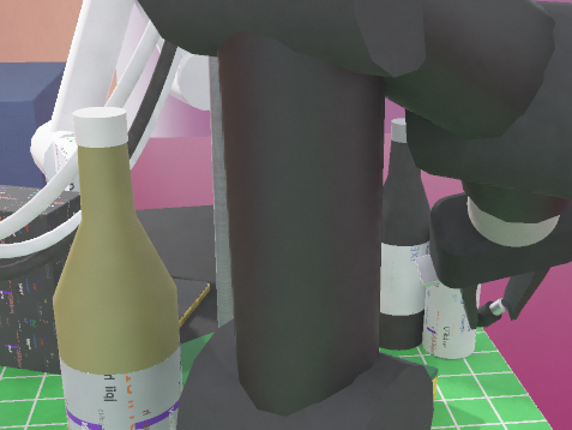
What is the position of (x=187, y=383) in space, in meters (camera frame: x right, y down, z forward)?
(-0.052, 0.089, 0.416)

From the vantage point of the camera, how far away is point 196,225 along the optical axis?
113.9cm

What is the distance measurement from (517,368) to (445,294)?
1955 millimetres

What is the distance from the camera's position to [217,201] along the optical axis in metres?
0.689

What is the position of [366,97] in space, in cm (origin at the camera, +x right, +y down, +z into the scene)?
(3.4, -5.0, 33.6)

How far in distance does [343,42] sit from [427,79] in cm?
6.6

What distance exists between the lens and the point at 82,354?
18.59 inches

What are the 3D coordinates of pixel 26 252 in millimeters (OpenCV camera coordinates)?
(-191, 28, 587)

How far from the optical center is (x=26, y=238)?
711 millimetres

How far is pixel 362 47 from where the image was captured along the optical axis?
0.295 meters

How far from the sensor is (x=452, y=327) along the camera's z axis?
762 mm

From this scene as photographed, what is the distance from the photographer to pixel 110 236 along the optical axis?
0.465 meters

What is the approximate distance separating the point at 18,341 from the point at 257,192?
49.1 cm

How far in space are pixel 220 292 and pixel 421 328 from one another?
0.222 metres

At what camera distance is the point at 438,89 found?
13.95 inches

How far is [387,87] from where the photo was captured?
35.9 cm
